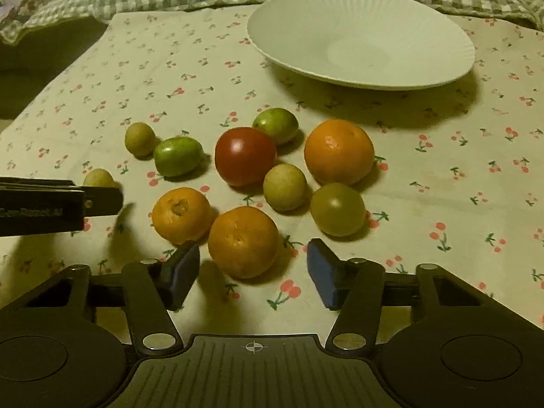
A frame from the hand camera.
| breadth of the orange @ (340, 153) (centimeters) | 4.1 |
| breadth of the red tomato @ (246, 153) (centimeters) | 3.8 |
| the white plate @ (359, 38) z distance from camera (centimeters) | 30.8 |
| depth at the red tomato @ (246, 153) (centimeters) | 18.9 |
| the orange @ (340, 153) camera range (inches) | 7.0 |
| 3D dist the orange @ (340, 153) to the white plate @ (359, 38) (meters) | 0.192 |
